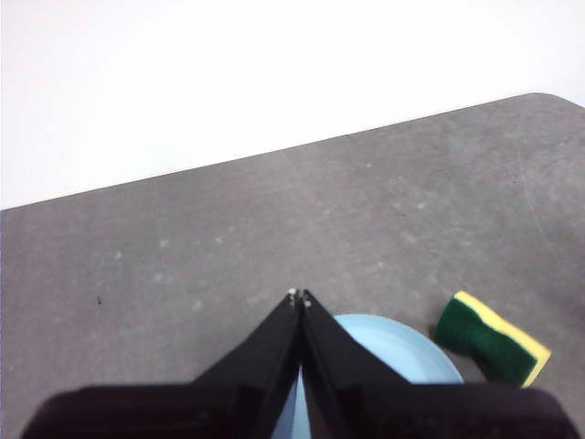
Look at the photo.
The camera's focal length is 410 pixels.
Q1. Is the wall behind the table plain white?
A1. Yes, it's plain white.

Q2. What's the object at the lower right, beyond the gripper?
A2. A green and yellow sponge

Q3. Guess how far the plate near [393, 351] is from the lens.
A3. roughly 47 cm

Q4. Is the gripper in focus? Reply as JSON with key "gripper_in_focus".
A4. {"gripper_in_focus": false}

